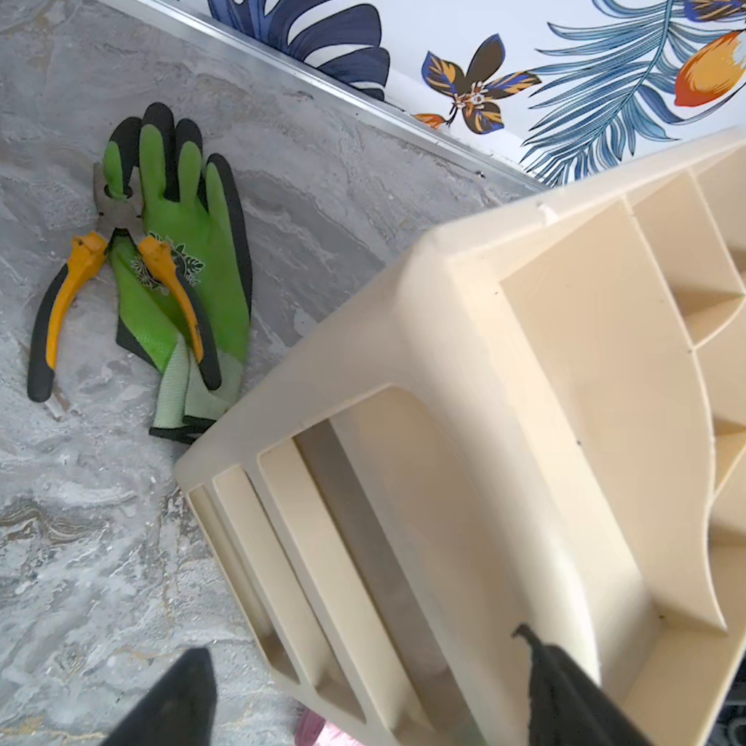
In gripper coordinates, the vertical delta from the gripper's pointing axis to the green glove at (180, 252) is 17 mm up.
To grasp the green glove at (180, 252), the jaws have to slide left.
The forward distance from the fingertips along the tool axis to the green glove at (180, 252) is 297 mm.
